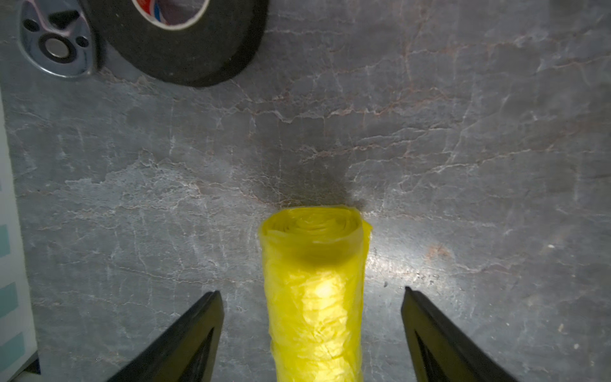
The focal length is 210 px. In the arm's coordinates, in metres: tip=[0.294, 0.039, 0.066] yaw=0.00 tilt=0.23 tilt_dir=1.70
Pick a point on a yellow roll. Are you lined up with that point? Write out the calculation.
Yellow roll: pixel (315, 240)
Spot straight below the gripper: (309, 283)
Gap right in the image ≈ 0.003 m
Gap up in the image ≈ 0.019 m
Image right, in the arm's axes = (cos(yaw), sin(yaw)) = (cos(0.00), sin(0.00)) = (1.000, 0.000)
Image up, in the arm's axes = (-sin(yaw), cos(yaw)) = (0.000, 1.000)
Move = gap right × image right + gap up × image up = 0.003 × (1.000, 0.000) + 0.019 × (0.000, 1.000) = (0.003, 0.019) m
Goal = tip + move = (0.294, 0.039) + (0.003, 0.019) = (0.297, 0.058) m
Length of the move = √(0.003² + 0.019²) = 0.019 m
Lined up (within 0.02 m)? 0.019 < 0.02, so yes
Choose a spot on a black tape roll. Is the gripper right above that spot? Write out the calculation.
Black tape roll: pixel (198, 54)
Spot straight below the gripper: (309, 283)
Gap right in the image ≈ -0.056 m
Gap up in the image ≈ 0.106 m
Image right, in the arm's axes = (cos(yaw), sin(yaw)) = (cos(0.00), sin(0.00)) = (1.000, 0.000)
Image up, in the arm's axes = (-sin(yaw), cos(yaw)) = (0.000, 1.000)
Move = gap right × image right + gap up × image up = -0.056 × (1.000, 0.000) + 0.106 × (0.000, 1.000) = (-0.056, 0.106) m
Goal = tip + move = (0.294, 0.039) + (-0.056, 0.106) = (0.238, 0.145) m
Length of the move = √((-0.056)² + 0.106²) = 0.120 m
Lined up (within 0.02 m)? 0.120 ≥ 0.02, so no
